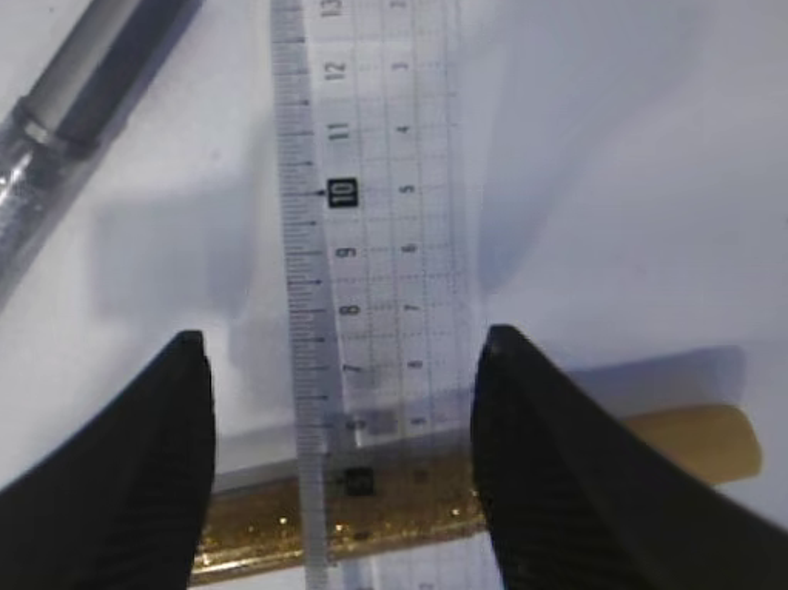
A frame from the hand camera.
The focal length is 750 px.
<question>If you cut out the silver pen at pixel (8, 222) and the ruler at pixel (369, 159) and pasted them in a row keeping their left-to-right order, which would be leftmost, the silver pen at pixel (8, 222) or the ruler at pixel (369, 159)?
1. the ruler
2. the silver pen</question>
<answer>2</answer>
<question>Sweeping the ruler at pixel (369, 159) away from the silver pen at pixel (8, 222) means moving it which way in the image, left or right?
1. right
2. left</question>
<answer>1</answer>
